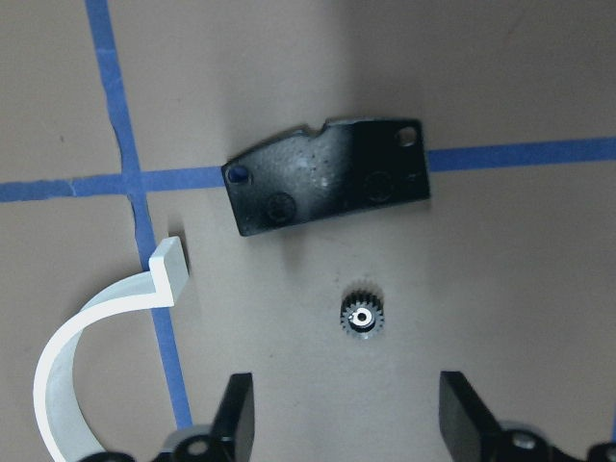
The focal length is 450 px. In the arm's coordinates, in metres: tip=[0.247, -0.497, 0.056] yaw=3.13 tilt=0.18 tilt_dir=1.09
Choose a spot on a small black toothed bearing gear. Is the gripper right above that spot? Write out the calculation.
Small black toothed bearing gear: at (362, 320)
Going straight down, the gripper lands at: (346, 314)
Error right in the image ≈ 0.008 m
Error up in the image ≈ -0.004 m
Image right, in the arm's axes = (cos(yaw), sin(yaw)) = (cos(3.13), sin(3.13)) = (-1.000, 0.012)
Image up, in the arm's axes = (-sin(yaw), cos(yaw)) = (-0.012, -1.000)
Move = error right × image right + error up × image up = 0.008 × (-1.000, 0.012) + (-0.004) × (-0.012, -1.000) = (-0.008, 0.004) m
Goal = tip + move = (0.247, -0.497) + (-0.008, 0.004) = (0.239, -0.493) m
Length of the move = √((-0.008)² + 0.004²) = 0.009 m
Lined up (within 0.02 m)? 0.009 < 0.02, so yes
